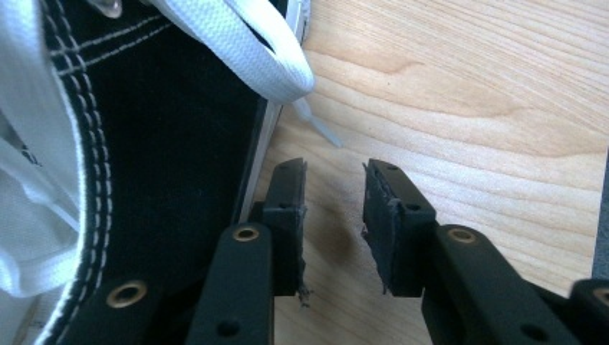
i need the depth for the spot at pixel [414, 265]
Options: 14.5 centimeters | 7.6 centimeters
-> 7.6 centimeters
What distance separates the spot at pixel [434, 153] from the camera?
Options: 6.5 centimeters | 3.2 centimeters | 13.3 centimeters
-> 13.3 centimeters
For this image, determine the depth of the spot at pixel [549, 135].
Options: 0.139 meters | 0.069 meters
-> 0.139 meters
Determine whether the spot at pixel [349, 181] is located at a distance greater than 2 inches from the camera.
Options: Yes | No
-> Yes
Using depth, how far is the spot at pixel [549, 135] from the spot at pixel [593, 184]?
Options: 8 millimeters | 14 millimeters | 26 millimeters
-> 26 millimeters
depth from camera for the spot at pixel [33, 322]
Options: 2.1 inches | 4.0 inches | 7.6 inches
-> 4.0 inches
